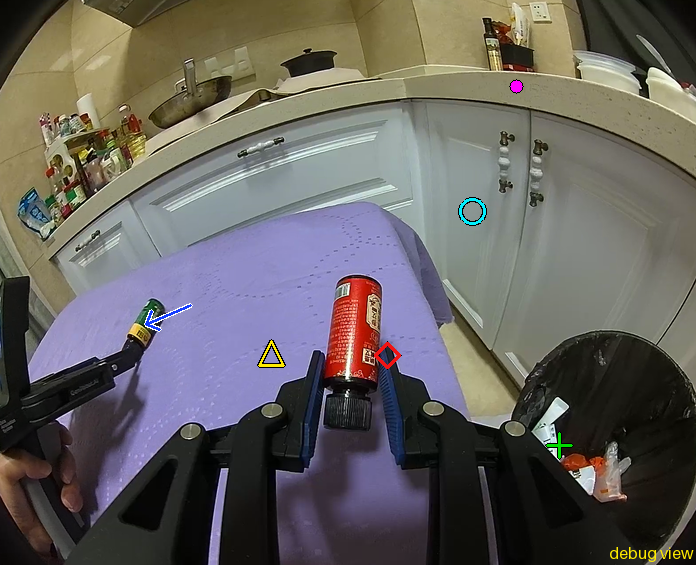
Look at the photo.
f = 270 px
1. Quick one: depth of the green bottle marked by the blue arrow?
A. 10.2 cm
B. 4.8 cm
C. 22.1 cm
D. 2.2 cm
C
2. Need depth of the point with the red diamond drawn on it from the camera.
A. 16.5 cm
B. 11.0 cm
B
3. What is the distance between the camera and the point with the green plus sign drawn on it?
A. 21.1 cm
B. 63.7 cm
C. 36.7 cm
A
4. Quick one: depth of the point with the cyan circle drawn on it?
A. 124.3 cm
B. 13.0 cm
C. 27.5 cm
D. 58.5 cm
D
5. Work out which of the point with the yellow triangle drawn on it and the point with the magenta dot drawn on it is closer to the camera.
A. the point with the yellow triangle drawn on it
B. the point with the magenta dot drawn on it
A
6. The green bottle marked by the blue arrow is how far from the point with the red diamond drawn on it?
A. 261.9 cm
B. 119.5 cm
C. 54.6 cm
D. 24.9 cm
D
